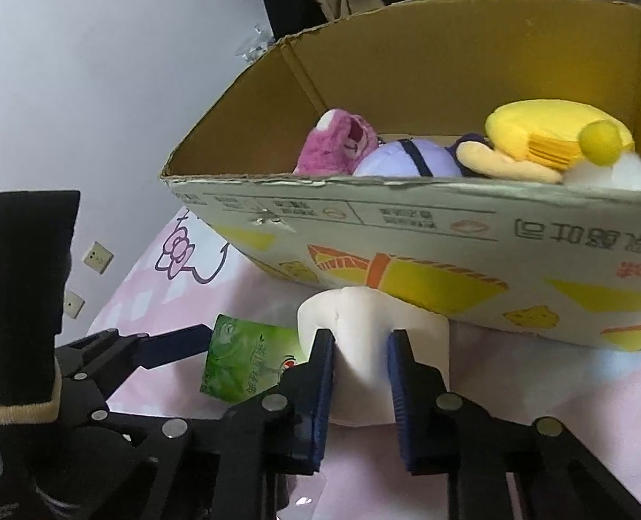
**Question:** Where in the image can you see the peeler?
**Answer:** This image doesn't seem to have a peeler in it.

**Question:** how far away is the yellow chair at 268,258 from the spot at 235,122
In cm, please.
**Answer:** This photo doesn't show any yellow chair.

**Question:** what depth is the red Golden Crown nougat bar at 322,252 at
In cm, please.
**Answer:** There isn't a red Golden Crown nougat bar in this view.

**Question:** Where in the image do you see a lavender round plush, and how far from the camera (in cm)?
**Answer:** 405,160, 16.2 cm

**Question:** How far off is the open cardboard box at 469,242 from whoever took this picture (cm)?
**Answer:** 8.5 cm

